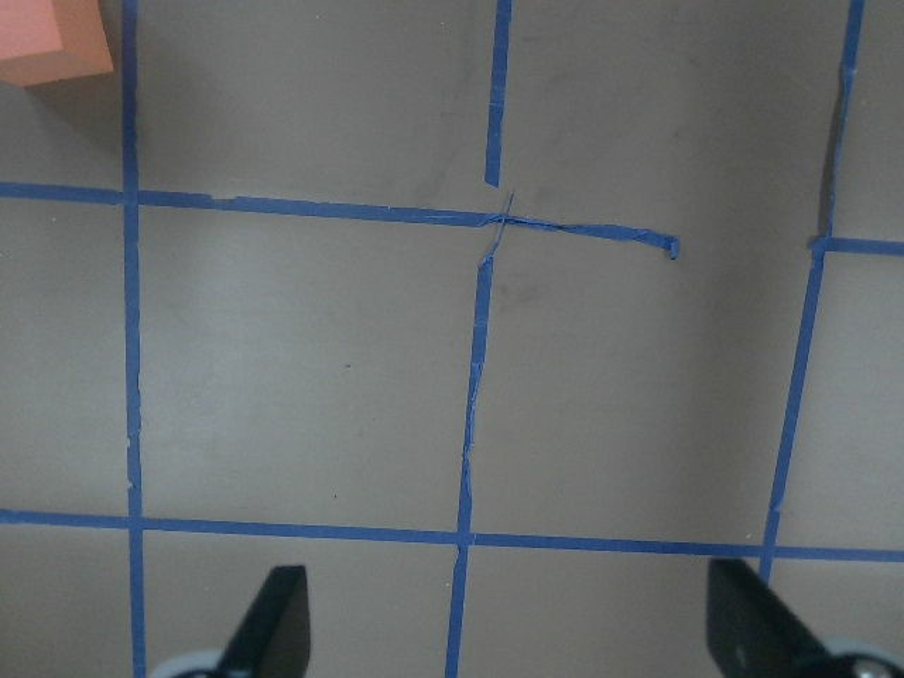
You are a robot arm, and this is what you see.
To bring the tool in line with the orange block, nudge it left.
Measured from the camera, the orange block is 0.37m away.
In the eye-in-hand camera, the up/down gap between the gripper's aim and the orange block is 0.21m up.
